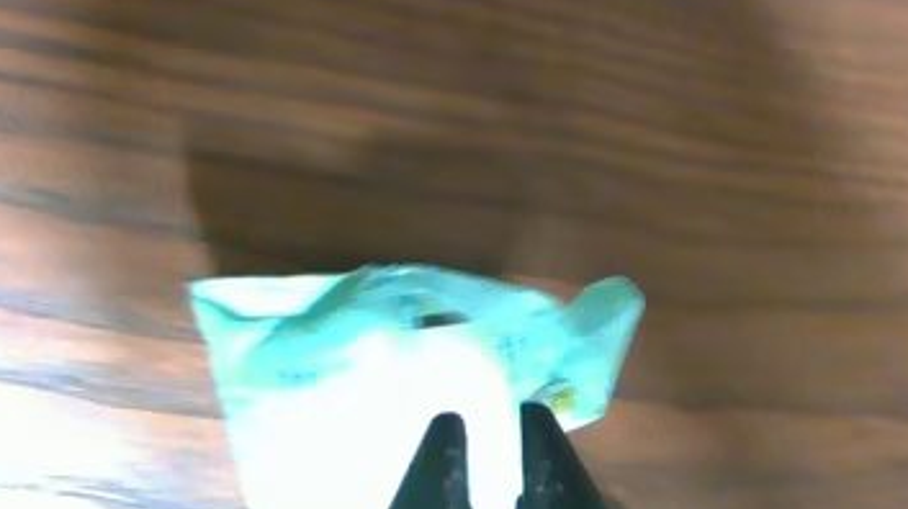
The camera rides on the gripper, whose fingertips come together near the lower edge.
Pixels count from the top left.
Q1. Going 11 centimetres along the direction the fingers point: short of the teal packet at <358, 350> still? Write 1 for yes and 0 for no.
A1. 0

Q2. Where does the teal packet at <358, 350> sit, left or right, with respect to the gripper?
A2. Left for the teal packet at <358, 350>.

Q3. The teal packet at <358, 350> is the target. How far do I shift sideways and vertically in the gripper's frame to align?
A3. It's 2.1 centimetres to the left and 2.0 centimetres down in the gripper's frame.

